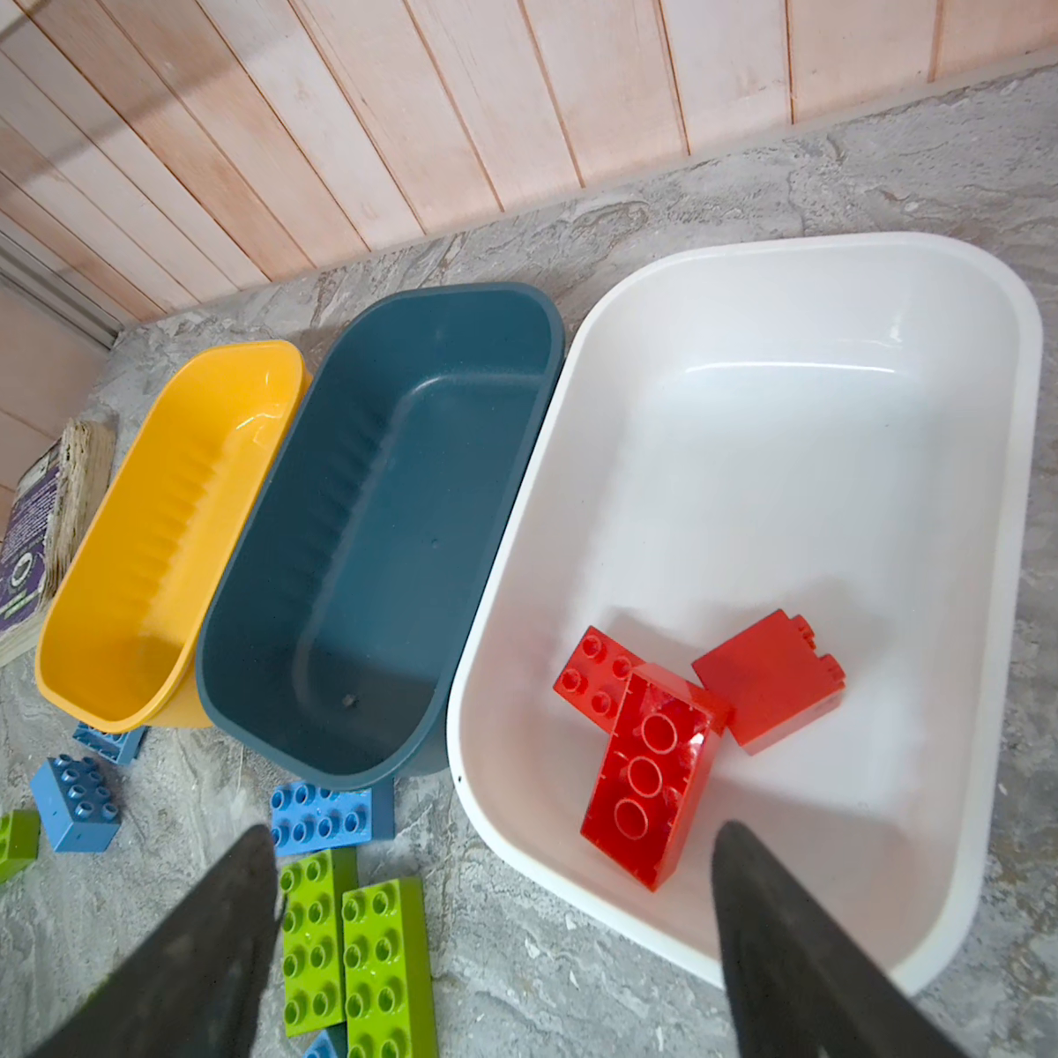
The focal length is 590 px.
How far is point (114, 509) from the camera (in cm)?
42.5
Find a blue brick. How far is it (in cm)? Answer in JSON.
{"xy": [70, 795], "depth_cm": 37.4}
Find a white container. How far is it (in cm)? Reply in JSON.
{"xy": [782, 450], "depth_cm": 27.1}
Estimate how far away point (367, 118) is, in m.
0.44
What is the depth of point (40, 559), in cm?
51.9
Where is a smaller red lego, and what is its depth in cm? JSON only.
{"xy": [764, 670], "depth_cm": 21.2}
